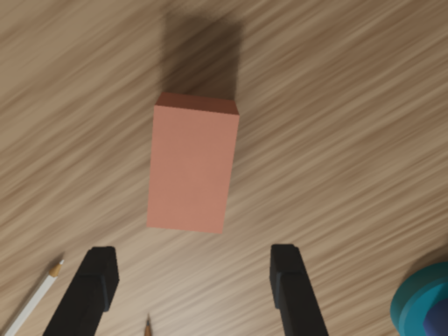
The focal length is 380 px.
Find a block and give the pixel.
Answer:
(191, 162)

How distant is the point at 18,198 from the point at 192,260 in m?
0.14

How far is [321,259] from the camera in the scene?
0.32 m

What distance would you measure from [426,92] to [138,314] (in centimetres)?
28.9

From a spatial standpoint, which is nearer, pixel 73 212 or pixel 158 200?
pixel 158 200

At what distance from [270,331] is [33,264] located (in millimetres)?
212

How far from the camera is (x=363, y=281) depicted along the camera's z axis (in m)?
0.33

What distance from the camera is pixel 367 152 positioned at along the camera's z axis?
0.933 ft

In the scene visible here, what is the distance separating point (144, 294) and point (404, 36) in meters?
0.28

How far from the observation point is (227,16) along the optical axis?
0.24m

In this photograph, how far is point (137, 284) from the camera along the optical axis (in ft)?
1.05

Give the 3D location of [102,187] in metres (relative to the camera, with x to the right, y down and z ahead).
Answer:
(-0.091, 0.015, 0.286)

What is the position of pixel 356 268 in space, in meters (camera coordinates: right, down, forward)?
(0.112, 0.085, 0.323)

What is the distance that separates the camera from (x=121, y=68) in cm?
25.4

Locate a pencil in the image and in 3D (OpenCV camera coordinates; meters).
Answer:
(32, 300), at (-0.156, 0.108, 0.312)

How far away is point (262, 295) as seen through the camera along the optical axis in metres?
0.33

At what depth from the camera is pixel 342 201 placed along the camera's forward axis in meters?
0.30

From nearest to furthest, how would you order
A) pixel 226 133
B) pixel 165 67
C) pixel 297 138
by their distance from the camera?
pixel 226 133, pixel 165 67, pixel 297 138
